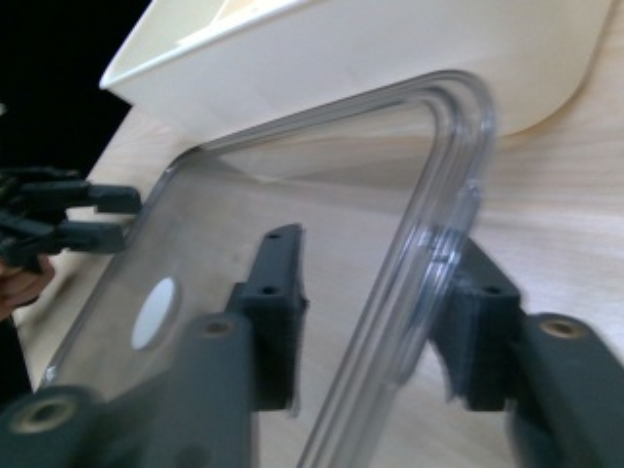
I'd like to know the distance between the point at [176, 221] and the point at [574, 110]. Report lengths in inches. Roughly is fine. 10
Camera distance of the point at [65, 219], in inches? Roughly is fine. 14
How much more depth does the point at [188, 147] have than the point at [459, 412], in inches? Roughly is fine. 9
